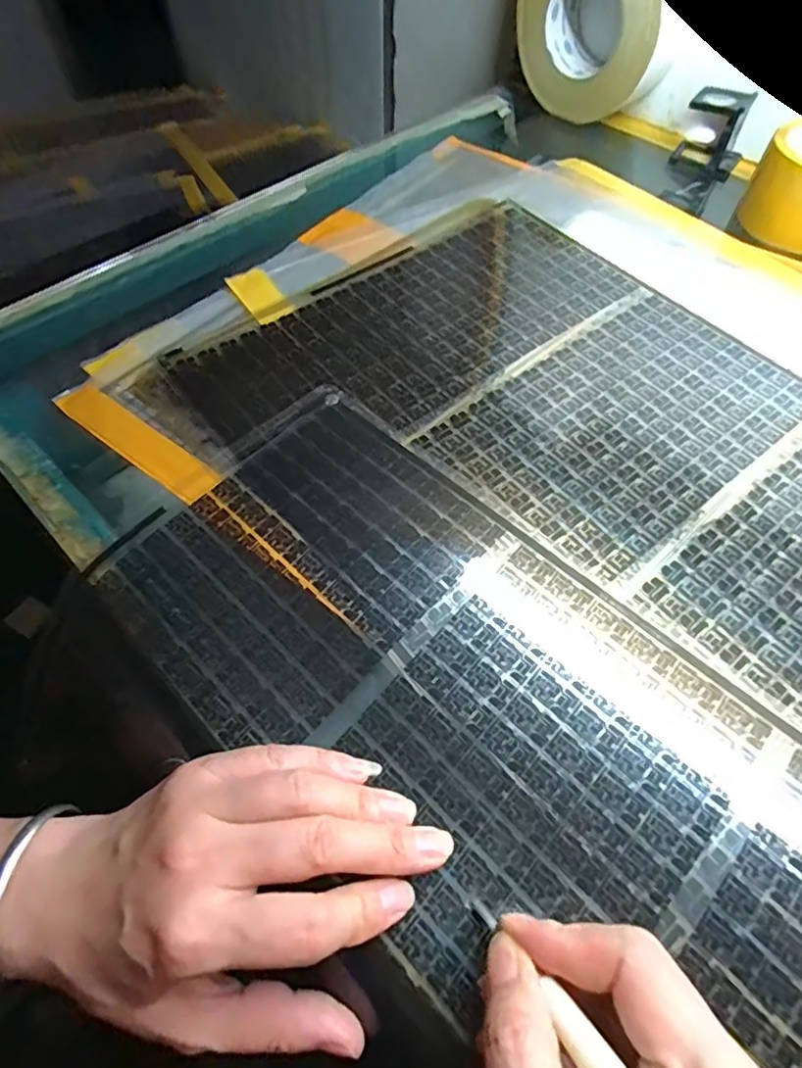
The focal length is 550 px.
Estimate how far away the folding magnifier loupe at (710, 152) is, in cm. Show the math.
Opposite edges: (730, 89), (685, 211)
True size ≈ 11.9 cm
Size in pixels = sqrt((730 - 685)^2 + (211 - 89)^2) = 130 px
Distance from the camera = focal length * true size / size in pixels = 550 * 11.9 / 130 = 50.3 cm
